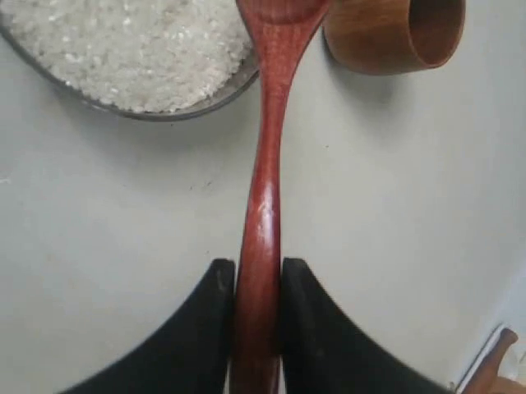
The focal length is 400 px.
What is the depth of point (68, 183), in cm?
22.5
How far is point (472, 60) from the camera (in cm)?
44.0
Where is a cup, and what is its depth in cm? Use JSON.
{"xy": [380, 37], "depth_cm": 25.7}
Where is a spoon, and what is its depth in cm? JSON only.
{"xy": [282, 26], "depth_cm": 12.7}
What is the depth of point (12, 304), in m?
0.22
